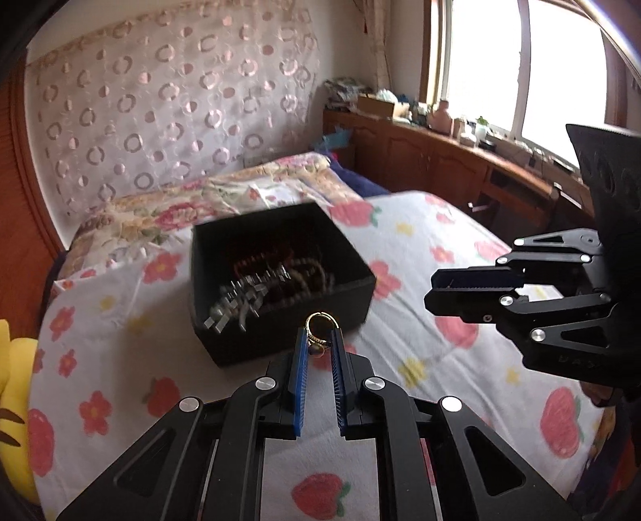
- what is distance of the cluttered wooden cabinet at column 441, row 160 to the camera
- 4.1 ft
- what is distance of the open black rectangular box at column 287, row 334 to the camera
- 0.6 ft
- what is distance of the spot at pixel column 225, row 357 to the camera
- 0.5 ft
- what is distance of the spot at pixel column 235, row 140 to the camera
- 5.7 ft
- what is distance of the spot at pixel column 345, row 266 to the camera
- 0.7 ft
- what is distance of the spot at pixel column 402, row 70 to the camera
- 5.0 ft
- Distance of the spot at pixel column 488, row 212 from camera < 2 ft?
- no
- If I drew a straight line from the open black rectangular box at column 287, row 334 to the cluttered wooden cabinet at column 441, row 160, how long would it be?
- 4.7 ft
